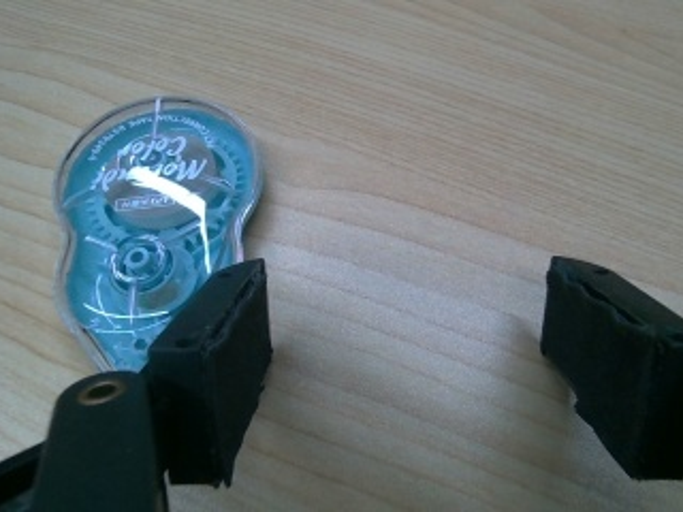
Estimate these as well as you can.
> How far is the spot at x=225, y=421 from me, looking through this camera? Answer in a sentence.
The camera's distance to the spot at x=225, y=421 comes out to 2.7 inches.
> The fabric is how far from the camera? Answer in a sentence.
I can't see the fabric here.
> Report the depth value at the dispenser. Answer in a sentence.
In camera coordinates, the dispenser has a depth of 4.5 inches.
